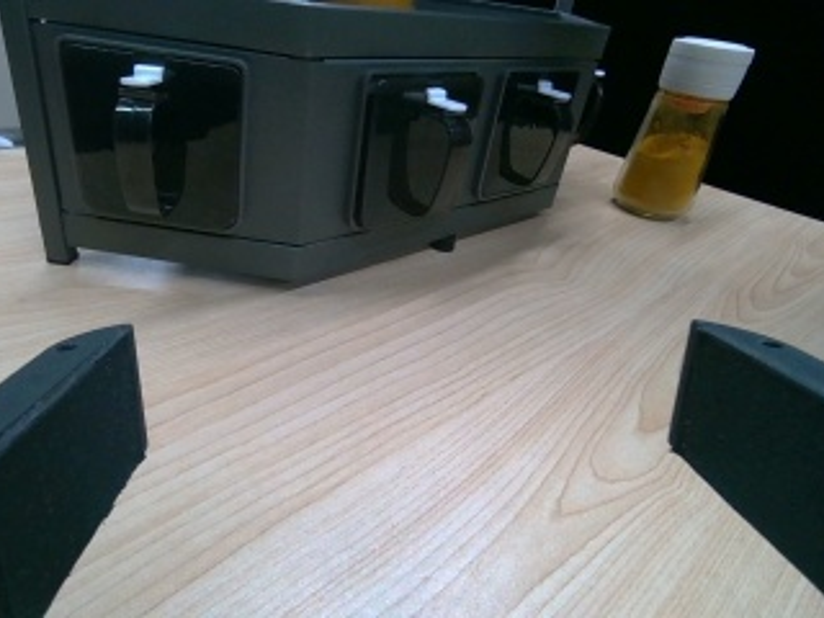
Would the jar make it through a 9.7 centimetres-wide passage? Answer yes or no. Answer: yes
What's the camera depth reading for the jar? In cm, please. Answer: 48.2
